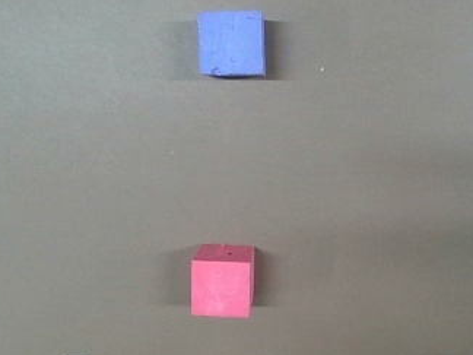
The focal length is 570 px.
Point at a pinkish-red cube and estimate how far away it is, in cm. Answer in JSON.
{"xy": [222, 282], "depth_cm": 57.6}
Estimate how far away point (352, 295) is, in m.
0.639
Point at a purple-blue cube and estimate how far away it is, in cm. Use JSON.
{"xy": [231, 46], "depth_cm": 53.9}
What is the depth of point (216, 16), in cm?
53.5
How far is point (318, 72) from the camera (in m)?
0.601
